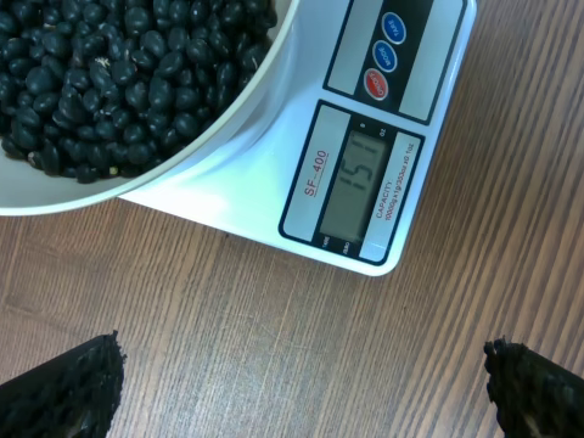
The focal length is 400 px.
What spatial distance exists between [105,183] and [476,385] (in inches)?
8.06

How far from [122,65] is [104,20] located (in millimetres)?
24

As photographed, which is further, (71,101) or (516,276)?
(516,276)

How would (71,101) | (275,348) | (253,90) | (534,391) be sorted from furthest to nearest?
(275,348)
(71,101)
(253,90)
(534,391)

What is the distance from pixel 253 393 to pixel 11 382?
0.16 metres

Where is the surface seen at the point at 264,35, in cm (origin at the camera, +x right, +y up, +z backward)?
(-1.1, 7.4, -16.1)

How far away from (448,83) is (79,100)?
16.3cm

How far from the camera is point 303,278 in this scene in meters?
0.21

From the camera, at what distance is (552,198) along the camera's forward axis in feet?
0.66

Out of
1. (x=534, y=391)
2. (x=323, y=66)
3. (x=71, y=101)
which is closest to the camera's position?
(x=534, y=391)

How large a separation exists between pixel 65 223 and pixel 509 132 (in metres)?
0.24

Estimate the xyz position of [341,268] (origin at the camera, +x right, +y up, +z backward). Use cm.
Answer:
(2.6, -2.6, -20.8)

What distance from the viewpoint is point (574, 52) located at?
7.80 inches

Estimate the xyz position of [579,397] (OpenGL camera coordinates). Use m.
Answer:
(0.051, -0.032, -0.066)

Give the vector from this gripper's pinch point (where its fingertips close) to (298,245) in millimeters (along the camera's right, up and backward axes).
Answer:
(-1, 22, -95)

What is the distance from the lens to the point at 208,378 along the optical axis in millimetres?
214

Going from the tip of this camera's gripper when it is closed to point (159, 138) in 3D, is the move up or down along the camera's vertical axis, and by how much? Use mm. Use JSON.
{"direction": "up", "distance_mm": 66}

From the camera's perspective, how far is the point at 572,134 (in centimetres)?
19.9

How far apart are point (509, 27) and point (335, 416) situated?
0.23m

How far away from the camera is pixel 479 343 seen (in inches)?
8.00

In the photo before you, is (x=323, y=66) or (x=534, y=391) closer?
(x=534, y=391)

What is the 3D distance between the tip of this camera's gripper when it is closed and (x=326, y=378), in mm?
126

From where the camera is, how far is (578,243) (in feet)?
0.65

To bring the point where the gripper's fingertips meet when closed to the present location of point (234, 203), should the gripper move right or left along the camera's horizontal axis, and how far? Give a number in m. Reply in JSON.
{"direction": "left", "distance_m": 0.032}

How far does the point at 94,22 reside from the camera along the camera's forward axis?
6.35 inches

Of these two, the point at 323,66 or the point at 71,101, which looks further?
the point at 323,66

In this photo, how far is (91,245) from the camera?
21.8 cm
